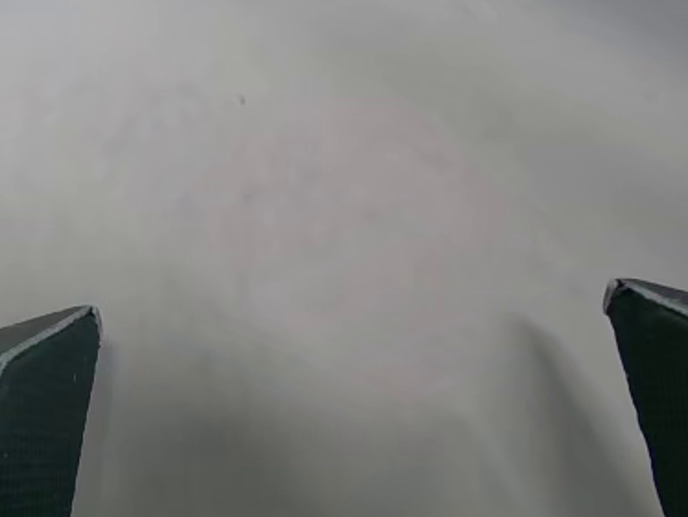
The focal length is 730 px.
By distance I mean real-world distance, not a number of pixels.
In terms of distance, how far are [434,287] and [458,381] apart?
0.060 ft

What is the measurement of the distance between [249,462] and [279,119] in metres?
0.075

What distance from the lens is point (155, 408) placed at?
107mm

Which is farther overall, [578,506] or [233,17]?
[233,17]

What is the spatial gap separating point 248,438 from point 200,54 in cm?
9.5

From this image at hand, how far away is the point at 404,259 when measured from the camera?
129 mm

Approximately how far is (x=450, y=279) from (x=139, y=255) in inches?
2.14

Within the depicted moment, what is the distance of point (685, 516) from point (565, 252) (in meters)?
0.057

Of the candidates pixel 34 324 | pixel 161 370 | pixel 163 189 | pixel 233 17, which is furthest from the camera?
pixel 233 17

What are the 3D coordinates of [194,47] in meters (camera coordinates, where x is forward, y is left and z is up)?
(0.165, 0.034, 0.048)

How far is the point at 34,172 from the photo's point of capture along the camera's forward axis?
0.451 feet

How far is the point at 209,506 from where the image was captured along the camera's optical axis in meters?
0.098

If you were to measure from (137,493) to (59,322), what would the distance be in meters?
0.027

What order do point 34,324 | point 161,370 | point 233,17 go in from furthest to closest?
point 233,17
point 161,370
point 34,324

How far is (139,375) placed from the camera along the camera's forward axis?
0.110m

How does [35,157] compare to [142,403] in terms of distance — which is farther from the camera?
[35,157]

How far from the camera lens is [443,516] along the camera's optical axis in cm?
10.1

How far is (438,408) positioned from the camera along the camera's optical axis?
11.1cm

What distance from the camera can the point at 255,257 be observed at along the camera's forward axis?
0.419ft

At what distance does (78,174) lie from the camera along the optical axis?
0.452ft

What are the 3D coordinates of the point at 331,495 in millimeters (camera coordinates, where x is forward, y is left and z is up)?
(101, 2, -33)

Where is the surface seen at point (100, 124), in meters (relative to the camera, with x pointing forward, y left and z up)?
(0.147, 0.050, 0.028)

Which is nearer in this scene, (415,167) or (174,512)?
(174,512)
